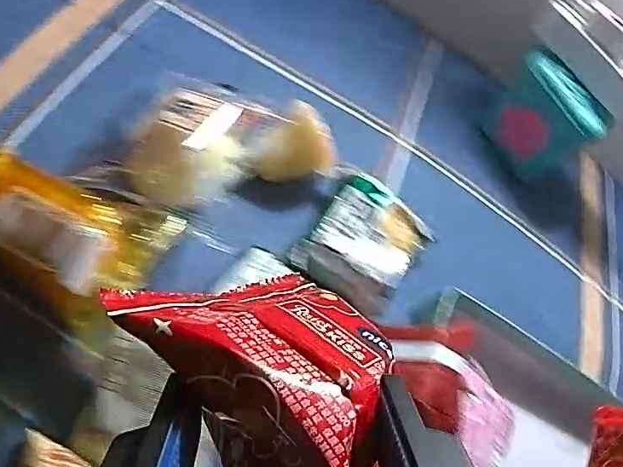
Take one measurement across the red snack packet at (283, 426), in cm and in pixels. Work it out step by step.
Actual span ~ 4.3 cm
Edges: (223, 461), (389, 367)
Span in pixels = sqrt((389 - 223)**2 + (461 - 367)**2) = 191 px
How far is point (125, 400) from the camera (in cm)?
19.3
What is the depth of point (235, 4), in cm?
35.7
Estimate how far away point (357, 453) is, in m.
0.10
